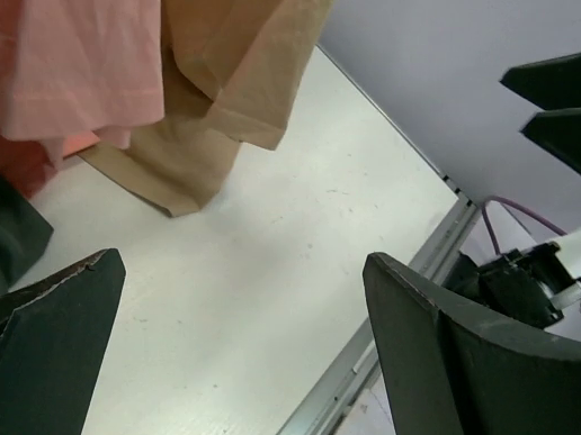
<question>How much larger is the depth of the point at (289, 228) than that of the point at (0, 411)? Give it in millimeters.</question>
<answer>452</answer>
<question>Of the point at (179, 147) and the point at (249, 146), which is a longer way from the camera?</question>
<answer>point at (249, 146)</answer>
<question>The point at (249, 146) from the point at (289, 228), distance? Give it in millimeters.</question>
<answer>121</answer>
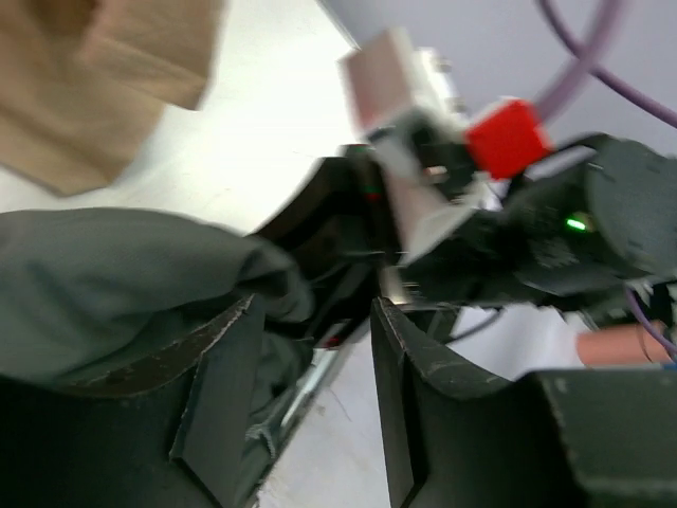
<question>How much larger is the depth of the point at (526, 309) than that of the point at (272, 114)? Give it in millimeters.</question>
<answer>226</answer>
<question>Of the point at (281, 157) and the point at (562, 176), which is a longer way from the camera?</question>
<answer>point at (281, 157)</answer>
<question>The point at (281, 157) from the point at (562, 176), distance? Give it in millimeters.</question>
<answer>331</answer>
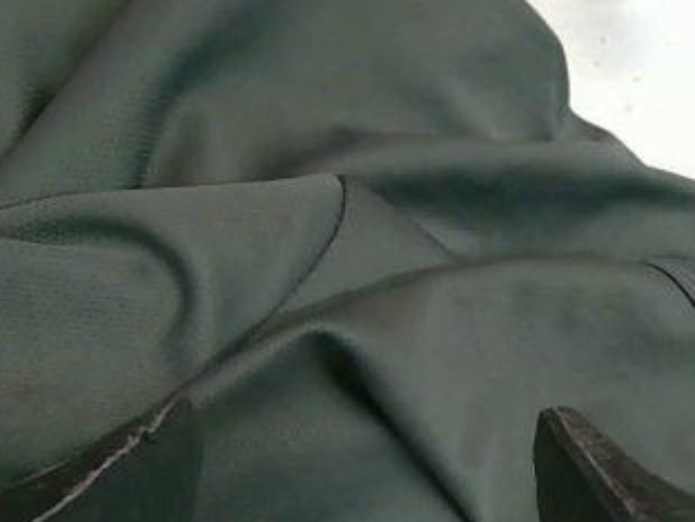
<question>How much larger is the depth of the point at (482, 186) than that of the point at (5, 204)? Give it in millimeters.</question>
<answer>65</answer>
<question>The point at (495, 476) from the point at (246, 155), distance? Give it in millimeters.</question>
<answer>101</answer>
